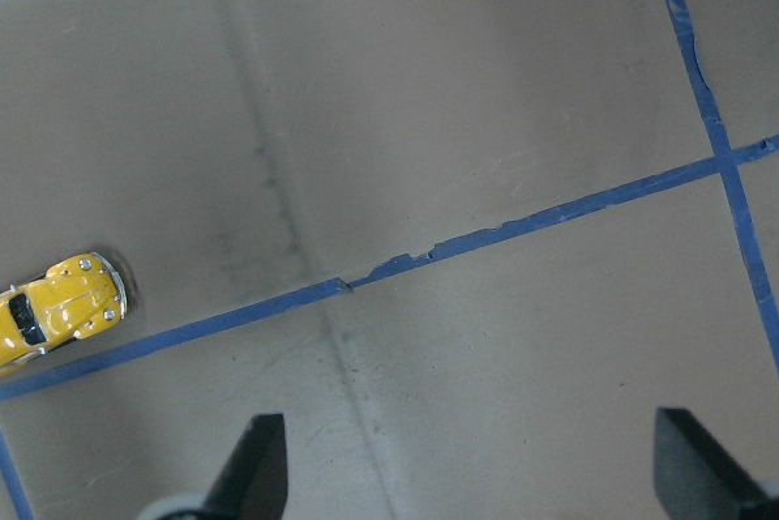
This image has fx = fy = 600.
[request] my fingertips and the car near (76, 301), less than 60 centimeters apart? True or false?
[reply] true
